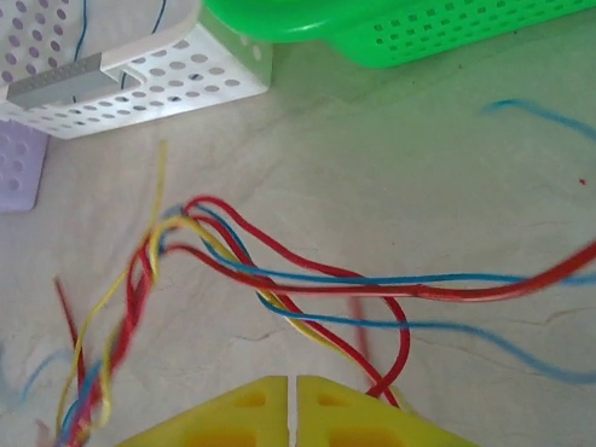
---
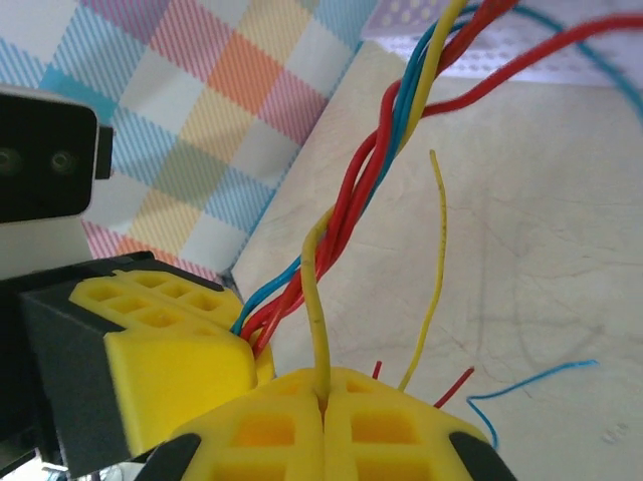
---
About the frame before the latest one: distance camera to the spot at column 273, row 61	12 inches
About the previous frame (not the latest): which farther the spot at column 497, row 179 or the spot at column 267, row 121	the spot at column 267, row 121
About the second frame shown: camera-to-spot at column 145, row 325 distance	4 inches
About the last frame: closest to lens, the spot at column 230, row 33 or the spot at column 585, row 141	the spot at column 585, row 141
